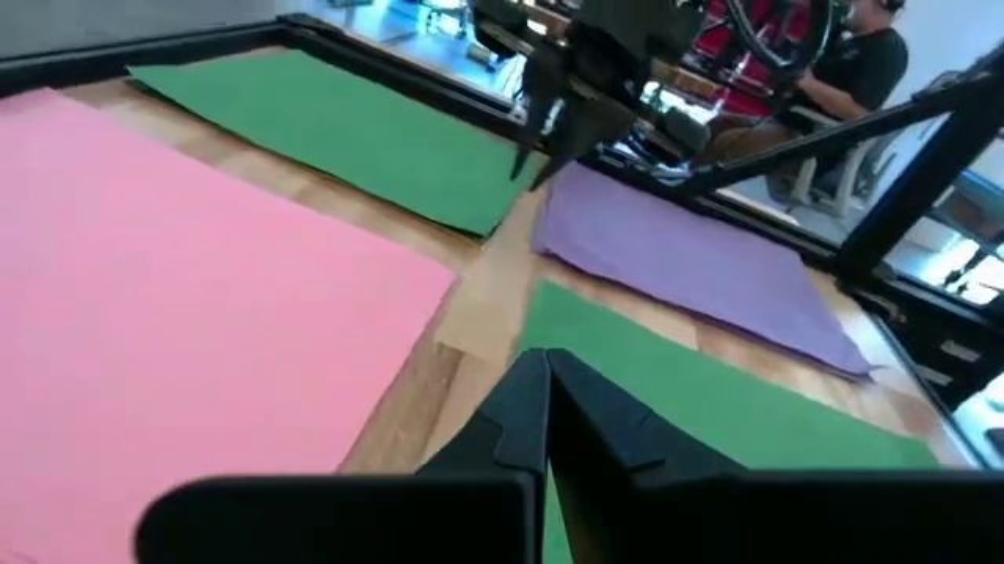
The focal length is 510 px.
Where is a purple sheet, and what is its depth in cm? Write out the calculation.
Pixel: (698, 263)
Edge pixels: (548, 203), (837, 320)
Size in pixels = √((837 - 548)² + (320 - 203)²) = 312 px
Physical size ≈ 29.5 cm
Distance = focal length × physical size / size in pixels = 510 × 29.5 / 312 = 48.2 cm
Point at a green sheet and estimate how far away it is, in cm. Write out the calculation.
Pixel: (308, 110)
Edge pixels: (201, 64), (514, 199)
Size in pixels = √((514 - 201)² + (199 - 64)²) = 341 px
Physical size ≈ 30.9 cm
Distance = focal length × physical size / size in pixels = 510 × 30.9 / 341 = 46.2 cm
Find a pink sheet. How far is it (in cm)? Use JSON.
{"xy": [214, 315], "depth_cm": 24.4}
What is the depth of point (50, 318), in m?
0.21
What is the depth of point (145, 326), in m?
0.23
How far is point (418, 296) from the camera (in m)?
0.31
